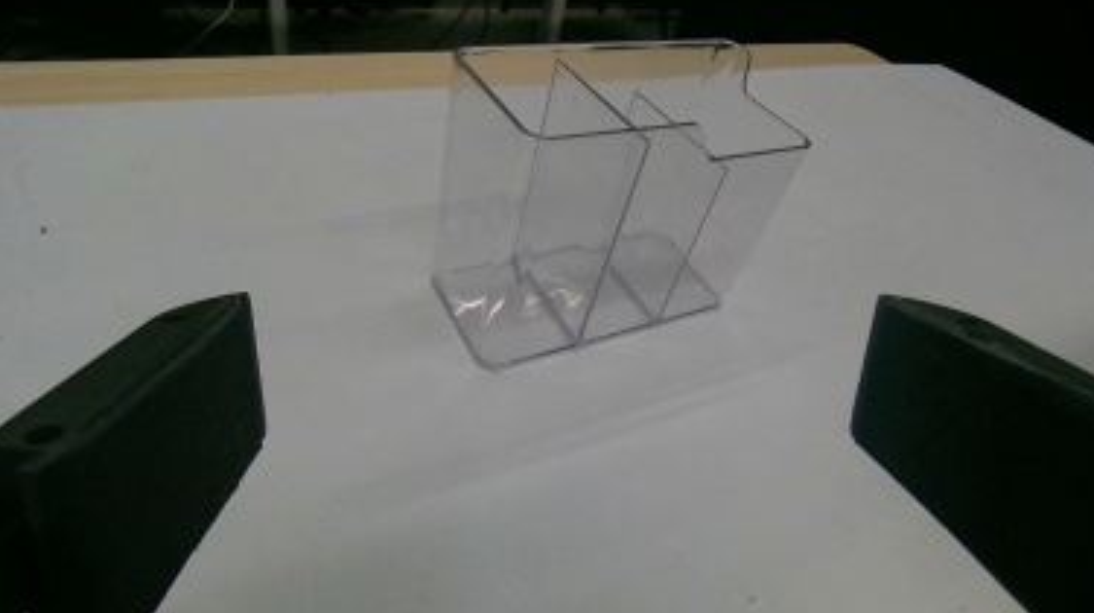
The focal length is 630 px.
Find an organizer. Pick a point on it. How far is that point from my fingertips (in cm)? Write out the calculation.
Where the fingertips would meet: at (574, 348), depth ≈ 11.2 cm
Organizer: at (622, 162), depth ≈ 19.5 cm
Ahead = object depth − fingertip depth = 19.5 − 11.2 = 8.3 cm
Right of the fingertips ≈ 2.3 cm
Down from the fingertips ≈ -5.3 cm
Straight-line distance = √(ahead² + right² + down²) = √(8.3² + 2.3² + (-5.3)²) = 10.1 cm
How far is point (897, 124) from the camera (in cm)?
48.9
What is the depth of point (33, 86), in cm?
36.7
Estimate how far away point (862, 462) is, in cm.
24.1
